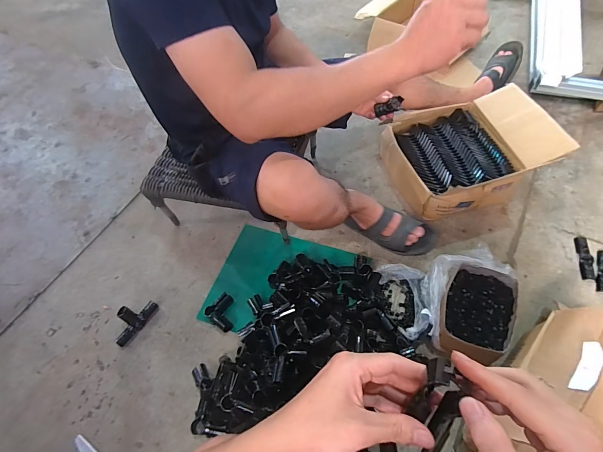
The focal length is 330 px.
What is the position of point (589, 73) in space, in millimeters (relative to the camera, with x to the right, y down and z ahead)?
(1134, -603, 1293)

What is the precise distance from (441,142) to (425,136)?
5.2 centimetres

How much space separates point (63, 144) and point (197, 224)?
0.728 metres

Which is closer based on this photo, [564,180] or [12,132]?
[564,180]

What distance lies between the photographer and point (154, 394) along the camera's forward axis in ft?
2.573

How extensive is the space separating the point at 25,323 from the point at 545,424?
3.810 ft

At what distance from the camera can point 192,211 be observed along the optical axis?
1083 mm

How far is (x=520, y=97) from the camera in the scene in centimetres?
97.8

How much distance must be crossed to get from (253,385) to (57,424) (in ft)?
1.595

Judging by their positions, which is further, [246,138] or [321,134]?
[321,134]

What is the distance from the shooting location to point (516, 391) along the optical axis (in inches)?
9.44

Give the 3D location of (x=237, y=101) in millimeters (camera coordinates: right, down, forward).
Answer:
(-93, -181, 476)

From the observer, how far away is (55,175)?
1.205 m

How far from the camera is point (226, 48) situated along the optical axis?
455 millimetres

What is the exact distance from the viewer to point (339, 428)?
0.274m

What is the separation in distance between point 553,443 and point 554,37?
1324 mm

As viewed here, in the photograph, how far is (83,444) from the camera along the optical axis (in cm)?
64.5

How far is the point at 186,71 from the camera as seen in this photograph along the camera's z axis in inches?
19.29

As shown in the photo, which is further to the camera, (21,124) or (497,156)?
(21,124)

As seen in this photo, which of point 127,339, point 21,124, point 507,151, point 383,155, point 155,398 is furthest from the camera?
point 21,124

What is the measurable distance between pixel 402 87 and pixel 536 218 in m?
0.558

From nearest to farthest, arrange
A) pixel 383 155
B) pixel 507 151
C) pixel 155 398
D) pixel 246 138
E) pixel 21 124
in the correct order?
pixel 246 138 → pixel 155 398 → pixel 507 151 → pixel 383 155 → pixel 21 124

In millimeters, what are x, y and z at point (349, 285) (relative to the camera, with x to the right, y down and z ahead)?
(128, 160, 881)
